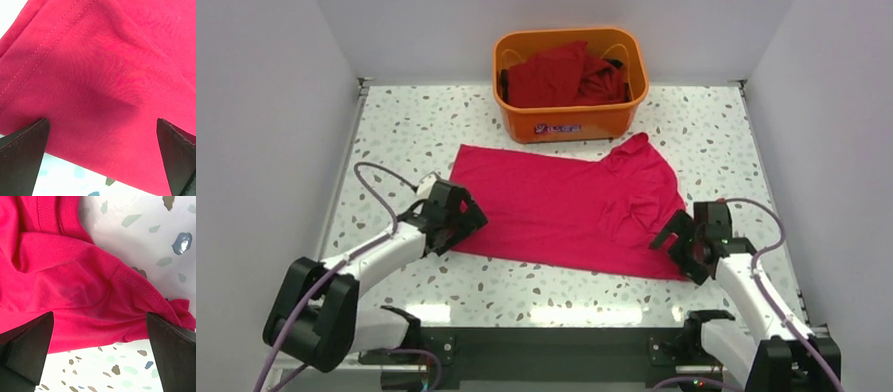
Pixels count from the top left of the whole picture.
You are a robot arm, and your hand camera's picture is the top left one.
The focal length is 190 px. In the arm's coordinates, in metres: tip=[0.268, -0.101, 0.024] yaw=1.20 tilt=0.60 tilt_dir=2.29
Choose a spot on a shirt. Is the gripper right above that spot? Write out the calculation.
Shirt: at (114, 71)
Where the gripper would land: (97, 115)
Gap right in the picture ≈ 0.013 m
Gap up in the picture ≈ 0.038 m
Picture right, in the arm's axes = (cos(yaw), sin(yaw)) = (cos(1.20), sin(1.20)) = (0.362, 0.932)
Picture up, in the arm's axes = (-sin(yaw), cos(yaw)) = (-0.932, 0.362)
Move = gap right × picture right + gap up × picture up = 0.013 × (0.362, 0.932) + 0.038 × (-0.932, 0.362) = (-0.031, 0.026) m
Goal = tip + move = (0.268, -0.101) + (-0.031, 0.026) = (0.237, -0.075) m
Length of the move = √((-0.031)² + 0.026²) = 0.040 m
Lined up (within 0.02 m)? 0.040 ≥ 0.02, so no
